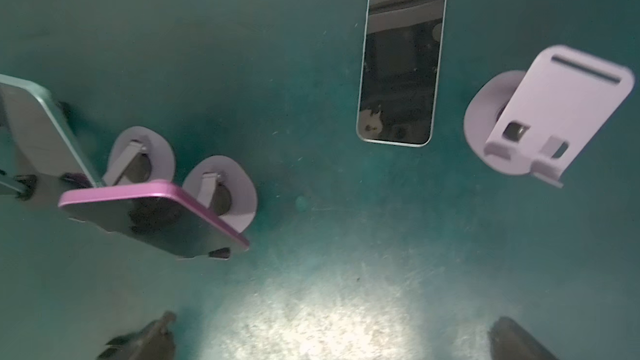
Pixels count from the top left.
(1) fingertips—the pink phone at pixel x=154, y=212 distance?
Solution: roughly 0.153 meters
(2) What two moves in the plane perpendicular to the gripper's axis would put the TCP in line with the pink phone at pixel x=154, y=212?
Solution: left 0.107 meters / down 0.035 meters
